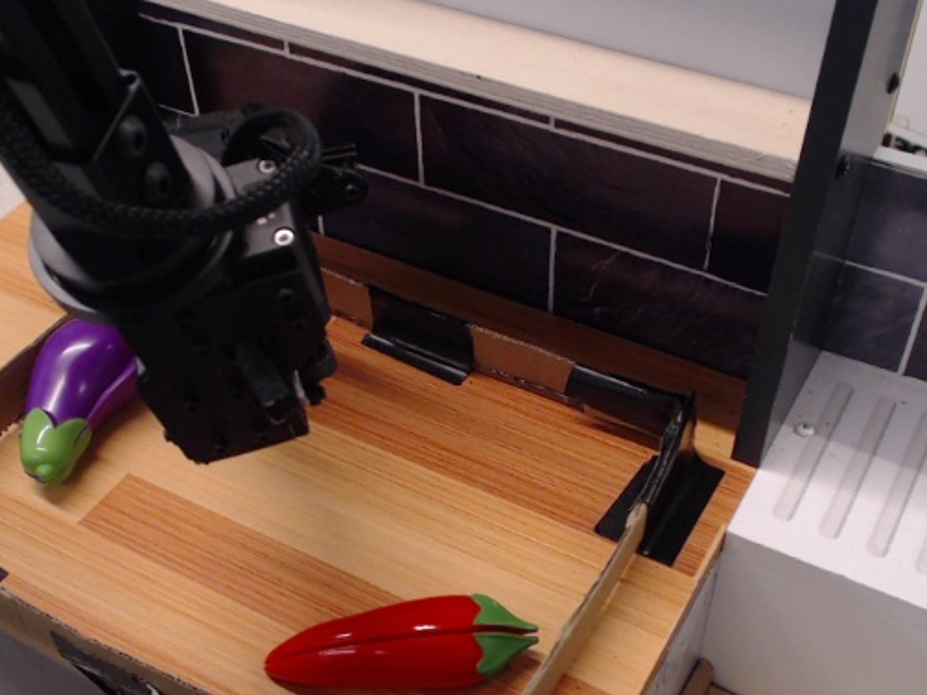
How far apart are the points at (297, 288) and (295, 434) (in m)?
0.071
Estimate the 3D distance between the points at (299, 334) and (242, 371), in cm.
1.9
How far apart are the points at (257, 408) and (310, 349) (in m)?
0.028
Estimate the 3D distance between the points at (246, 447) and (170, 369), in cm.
4.5
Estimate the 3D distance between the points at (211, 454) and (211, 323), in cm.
6.0
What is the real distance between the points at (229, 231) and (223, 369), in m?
0.039
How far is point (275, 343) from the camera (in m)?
0.282
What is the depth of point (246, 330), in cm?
26.9
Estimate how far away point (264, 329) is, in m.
0.270
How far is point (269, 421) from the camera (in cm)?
30.9
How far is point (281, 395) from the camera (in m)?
0.296
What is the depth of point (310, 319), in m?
0.271
